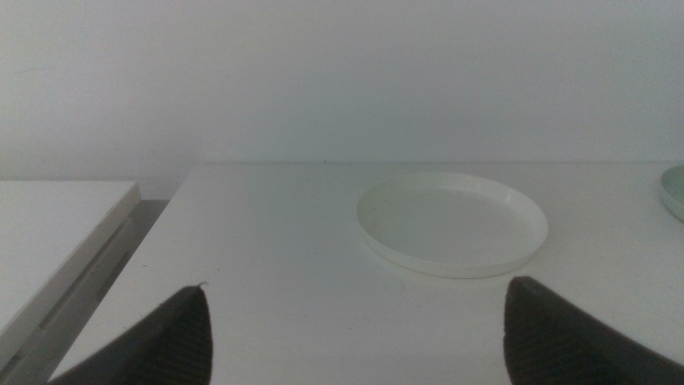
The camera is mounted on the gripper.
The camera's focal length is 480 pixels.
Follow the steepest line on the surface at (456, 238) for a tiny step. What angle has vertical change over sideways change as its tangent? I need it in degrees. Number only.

0

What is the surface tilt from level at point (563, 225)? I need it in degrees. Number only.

0

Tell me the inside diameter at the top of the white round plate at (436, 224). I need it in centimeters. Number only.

17.6

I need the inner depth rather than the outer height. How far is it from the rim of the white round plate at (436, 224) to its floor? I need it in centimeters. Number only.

1.7

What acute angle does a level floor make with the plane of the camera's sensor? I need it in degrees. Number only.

63

